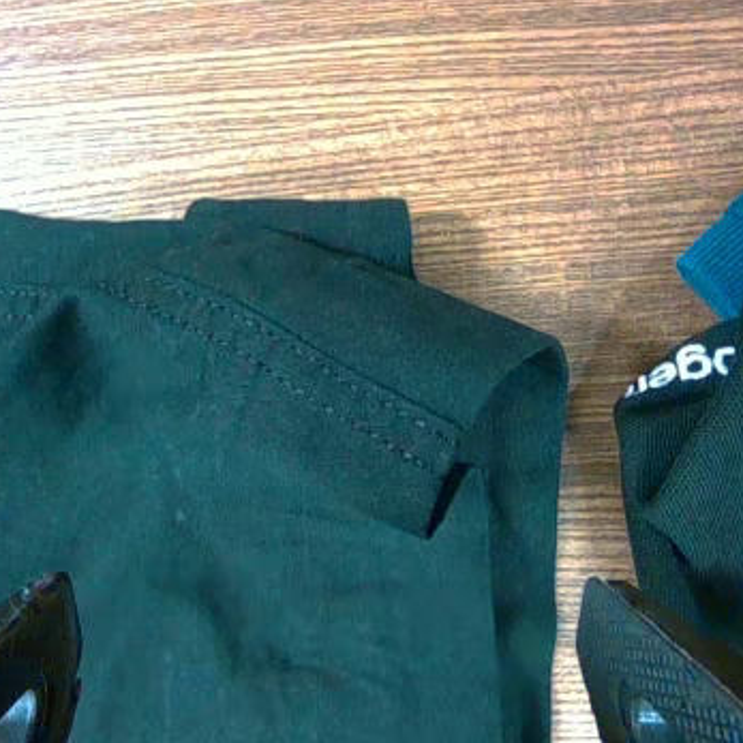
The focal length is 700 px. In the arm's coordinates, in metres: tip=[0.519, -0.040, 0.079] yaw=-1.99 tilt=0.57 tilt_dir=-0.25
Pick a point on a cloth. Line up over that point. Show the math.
Cloth: at (176, 410)
Going straight down, the gripper lands at: (379, 537)
Gap right in the image ≈ -0.050 m
Gap up in the image ≈ 0.031 m
Image right, in the arm's axes = (cos(yaw), sin(yaw)) = (cos(-1.99), sin(-1.99)) = (-0.407, -0.913)
Image up, in the arm's axes = (-sin(yaw), cos(yaw)) = (0.913, -0.407)
Move = gap right * image right + gap up * image up = -0.050 * (-0.407, -0.913) + 0.031 * (0.913, -0.407) = (0.049, 0.033) m
Target = tip + move = (0.519, -0.040) + (0.049, 0.033) = (0.568, -0.007) m
Distance to move = sqrt(0.049^2 + 0.033^2) = 0.059 m
Lined up to begin with (within 0.02 m)? 0.059 >= 0.02, so no
